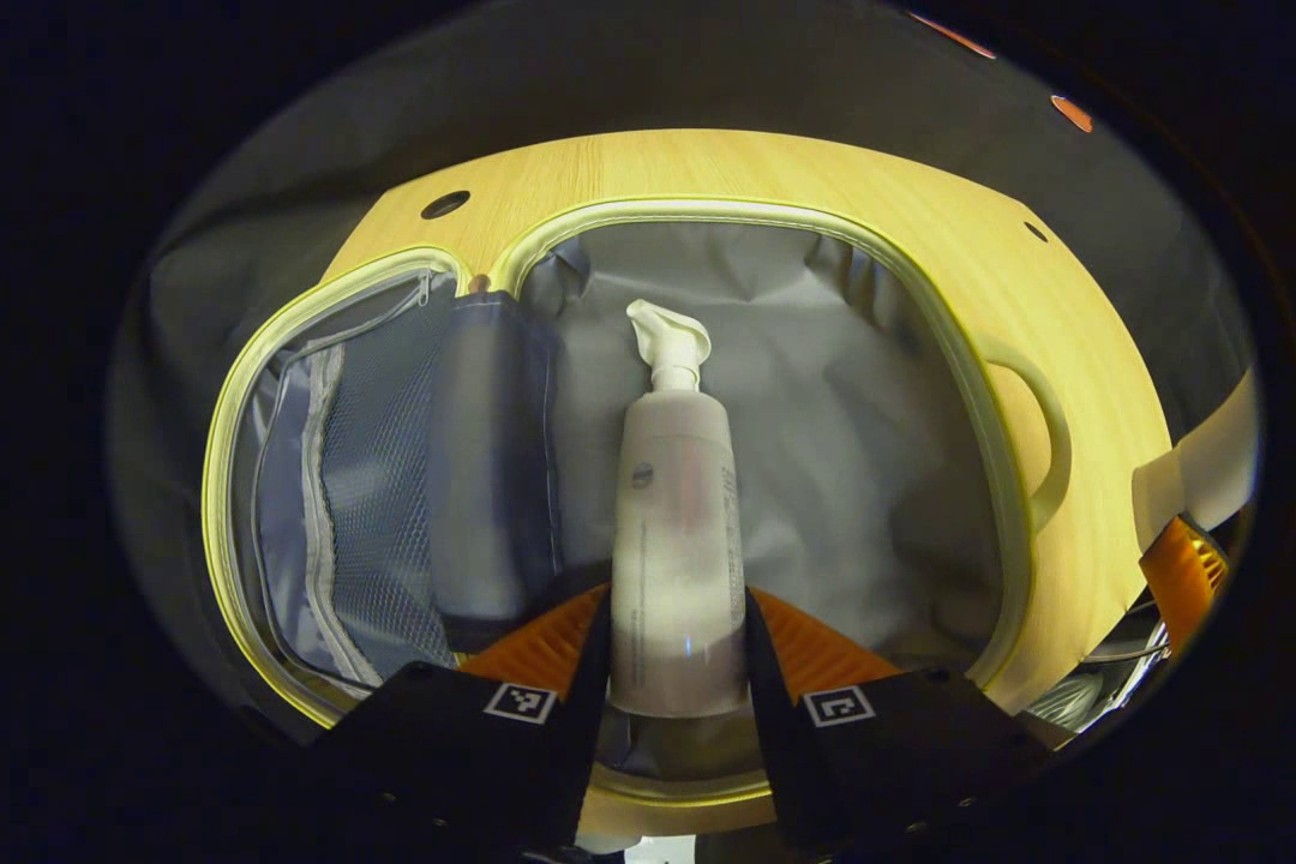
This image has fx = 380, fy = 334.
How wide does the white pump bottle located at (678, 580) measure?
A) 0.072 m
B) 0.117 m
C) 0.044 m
C
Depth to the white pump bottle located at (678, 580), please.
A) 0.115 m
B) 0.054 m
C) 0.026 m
A
